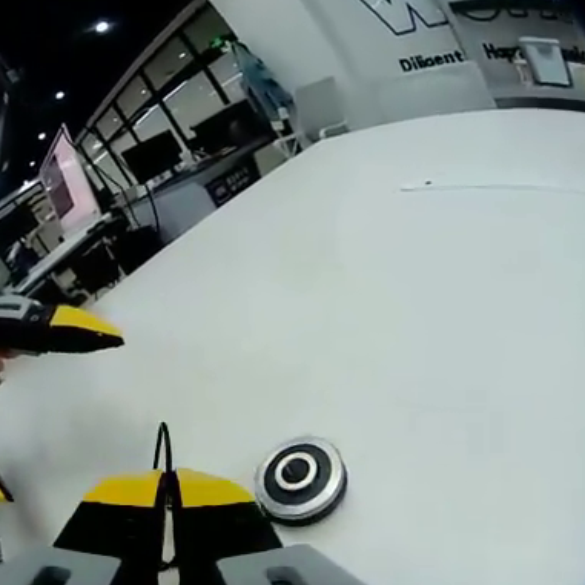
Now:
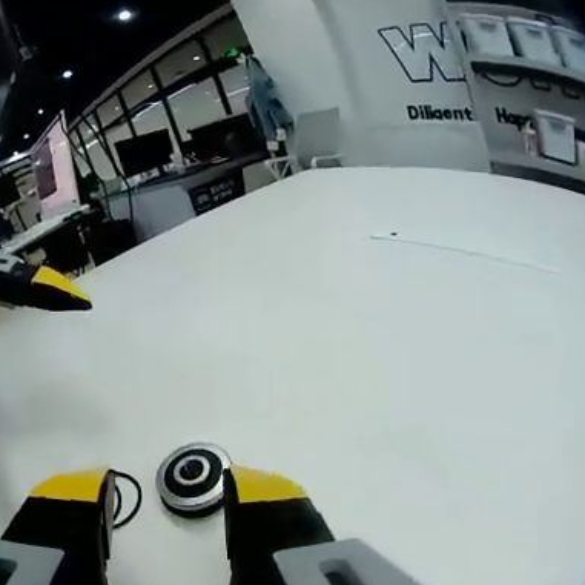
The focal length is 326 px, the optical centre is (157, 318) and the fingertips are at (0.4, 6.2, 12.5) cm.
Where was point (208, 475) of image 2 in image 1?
[315, 474]
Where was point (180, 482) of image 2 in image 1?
[284, 488]
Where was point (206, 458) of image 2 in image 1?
[310, 454]
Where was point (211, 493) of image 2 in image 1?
[322, 495]
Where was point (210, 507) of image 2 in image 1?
[321, 512]
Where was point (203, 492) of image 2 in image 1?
[312, 495]
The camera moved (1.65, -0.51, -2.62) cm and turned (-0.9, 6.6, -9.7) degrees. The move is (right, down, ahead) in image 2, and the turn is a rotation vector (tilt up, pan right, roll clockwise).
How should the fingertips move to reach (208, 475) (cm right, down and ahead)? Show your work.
In image 1: (315, 474)
Lens distortion: too large to triangulate
Estimated depth ≈ 15.2 cm
Right of the camera ≈ 2.6 cm
Down from the camera ≈ 8.1 cm
Offset = (right, down, depth) − fingertips = (2.6, 8.1, 15.2) − (0.4, 6.2, 12.5) = (2.2, 1.9, 2.7) cm
Would the fingertips close on that exact spot? no
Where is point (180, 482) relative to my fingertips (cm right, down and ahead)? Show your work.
In image 1: (284, 488)
Lens distortion: too large to triangulate
Estimated depth ≈ 15.3 cm
Right of the camera ≈ 1.2 cm
Down from the camera ≈ 8.5 cm
Offset = (right, down, depth) − fingertips = (1.2, 8.5, 15.3) − (0.4, 6.2, 12.5) = (0.8, 2.3, 2.8) cm
Would the fingertips close on that exact spot? no
